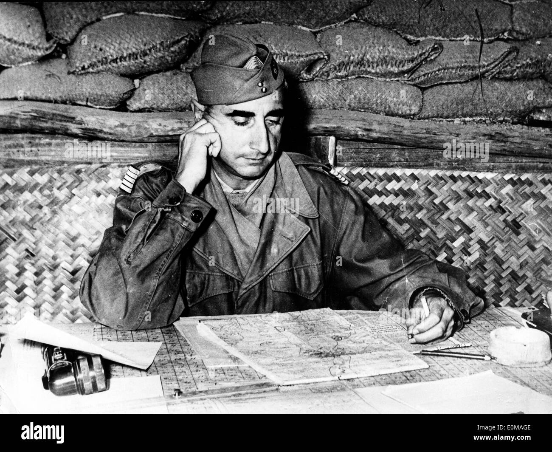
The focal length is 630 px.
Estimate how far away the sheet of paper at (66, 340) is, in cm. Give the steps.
Edge pixels: (12, 325), (155, 357)
Real size across the view ≈ 34.2 cm
Size in pixels = √((155 − 12)² + (357 − 325)²) = 147 px
Distance from the camera = focal length × real size ÷ size in pixels = 630 × 34.2 ÷ 147 = 146.6 cm
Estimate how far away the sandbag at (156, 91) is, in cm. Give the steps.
Edge pixels: (128, 99), (195, 98)
Real size across the view ≈ 25.4 cm
Size in pixels = √((195 − 128)² + (99 − 98)²) = 67 px
Distance from the camera = focal length × real size ÷ size in pixels = 630 × 25.4 ÷ 67 = 238.8 cm
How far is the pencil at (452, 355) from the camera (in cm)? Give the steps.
Edge pixels: (421, 351), (491, 358)
Real size across the view ≈ 18.3 cm
Size in pixels = √((491 − 421)² + (358 − 351)²) = 70 px
Distance from the camera = focal length × real size ÷ size in pixels = 630 × 18.3 ÷ 70 = 164.7 cm
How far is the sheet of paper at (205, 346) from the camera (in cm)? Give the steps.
Edge pixels: (181, 318), (231, 367)
Real size across the view ≈ 18.0 cm
Size in pixels = √((231 − 181)² + (367 − 318)²) = 70 px
Distance from the camera = focal length × real size ÷ size in pixels = 630 × 18.0 ÷ 70 = 162.0 cm
